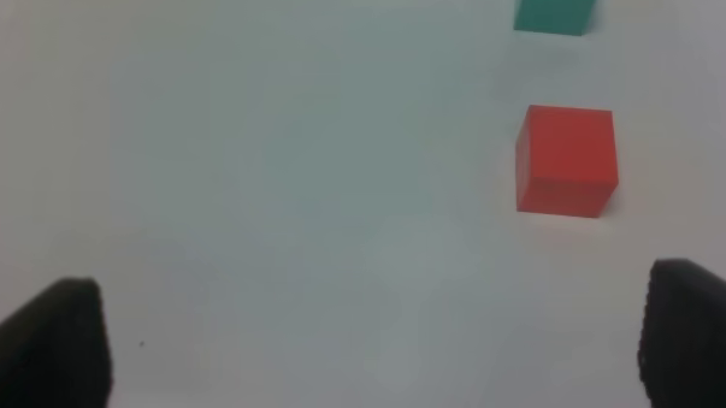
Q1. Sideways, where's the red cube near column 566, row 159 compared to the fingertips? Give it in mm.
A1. Around 101 mm right.

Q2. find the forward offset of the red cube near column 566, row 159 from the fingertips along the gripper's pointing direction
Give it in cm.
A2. Roughly 20.4 cm ahead of the tips.

